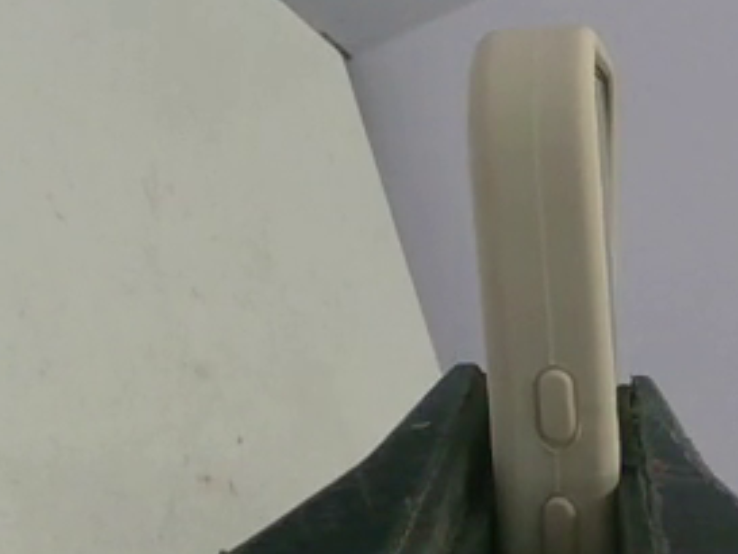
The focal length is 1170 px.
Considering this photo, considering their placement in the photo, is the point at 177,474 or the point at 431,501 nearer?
the point at 431,501

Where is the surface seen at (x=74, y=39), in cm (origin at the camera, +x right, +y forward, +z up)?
(-13.3, 57.8, 11.1)

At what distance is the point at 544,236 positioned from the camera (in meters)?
0.103

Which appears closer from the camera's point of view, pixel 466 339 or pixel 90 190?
pixel 90 190

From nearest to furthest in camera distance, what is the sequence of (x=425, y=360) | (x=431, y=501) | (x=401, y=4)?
(x=431, y=501)
(x=425, y=360)
(x=401, y=4)

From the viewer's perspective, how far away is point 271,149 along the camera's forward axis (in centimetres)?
74.4

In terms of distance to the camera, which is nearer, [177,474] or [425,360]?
[177,474]

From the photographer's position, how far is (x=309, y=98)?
33.31 inches

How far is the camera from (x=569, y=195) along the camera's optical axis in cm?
10.2

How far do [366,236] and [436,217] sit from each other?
129mm

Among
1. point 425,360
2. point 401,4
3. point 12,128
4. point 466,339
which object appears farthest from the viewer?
point 401,4

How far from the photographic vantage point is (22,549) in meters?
0.406

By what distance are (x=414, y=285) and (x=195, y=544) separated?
47.4 cm

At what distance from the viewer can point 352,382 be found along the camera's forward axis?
70.5cm

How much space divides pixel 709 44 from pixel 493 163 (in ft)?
2.789

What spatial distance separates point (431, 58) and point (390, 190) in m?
0.121

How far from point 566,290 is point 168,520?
0.405 metres

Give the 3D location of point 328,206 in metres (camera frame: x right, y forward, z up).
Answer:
(-0.023, 0.788, 0.047)

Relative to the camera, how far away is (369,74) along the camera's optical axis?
1018 mm

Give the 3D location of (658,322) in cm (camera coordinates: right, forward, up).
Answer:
(21.8, 85.9, -3.4)

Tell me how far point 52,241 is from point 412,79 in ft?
1.812

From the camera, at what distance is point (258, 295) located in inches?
25.33

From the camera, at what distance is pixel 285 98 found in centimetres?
80.0
